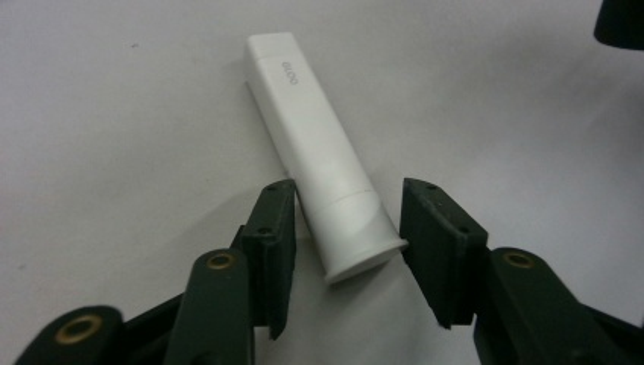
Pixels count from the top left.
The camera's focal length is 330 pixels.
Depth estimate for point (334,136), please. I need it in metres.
0.108 metres
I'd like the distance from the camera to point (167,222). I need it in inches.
4.3 inches
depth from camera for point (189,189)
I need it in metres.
0.114 metres
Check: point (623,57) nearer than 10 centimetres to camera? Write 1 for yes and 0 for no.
0
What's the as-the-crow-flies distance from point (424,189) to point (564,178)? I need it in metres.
0.095 metres
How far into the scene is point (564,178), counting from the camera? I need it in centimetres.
14.2 centimetres
